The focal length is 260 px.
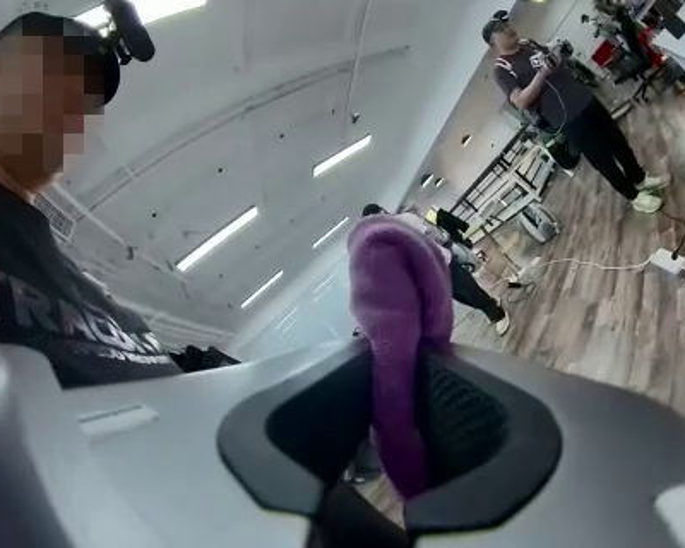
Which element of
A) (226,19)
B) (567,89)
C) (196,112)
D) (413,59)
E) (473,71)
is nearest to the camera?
(567,89)

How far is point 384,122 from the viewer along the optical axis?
14.755 feet

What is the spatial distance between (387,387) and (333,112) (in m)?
4.59

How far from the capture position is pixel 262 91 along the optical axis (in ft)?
8.14

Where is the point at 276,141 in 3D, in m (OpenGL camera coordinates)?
(-1.048, 1.908, -3.556)

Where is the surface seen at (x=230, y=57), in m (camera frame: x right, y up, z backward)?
(-1.173, 1.928, -1.892)

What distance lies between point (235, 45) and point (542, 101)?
8.615ft

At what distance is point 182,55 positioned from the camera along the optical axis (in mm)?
1603

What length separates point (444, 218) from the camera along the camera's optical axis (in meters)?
3.83

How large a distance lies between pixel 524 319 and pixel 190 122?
354.5cm

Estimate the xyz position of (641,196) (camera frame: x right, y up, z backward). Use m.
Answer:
(2.092, 0.429, -1.040)

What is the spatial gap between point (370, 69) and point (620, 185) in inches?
142.52

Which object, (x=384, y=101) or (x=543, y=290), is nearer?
(x=543, y=290)

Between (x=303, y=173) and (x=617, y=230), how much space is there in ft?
15.53

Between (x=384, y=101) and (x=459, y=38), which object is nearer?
(x=459, y=38)

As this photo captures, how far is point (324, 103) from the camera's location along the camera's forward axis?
350.4cm

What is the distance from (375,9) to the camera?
2180mm

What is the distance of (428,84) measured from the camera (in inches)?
135.41

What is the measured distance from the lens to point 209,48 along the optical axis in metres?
1.70

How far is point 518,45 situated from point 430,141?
356.9cm

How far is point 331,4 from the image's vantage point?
1883 mm

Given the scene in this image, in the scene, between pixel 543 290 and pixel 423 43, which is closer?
pixel 543 290

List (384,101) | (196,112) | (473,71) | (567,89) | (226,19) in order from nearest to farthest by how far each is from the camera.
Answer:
(567,89), (226,19), (196,112), (473,71), (384,101)
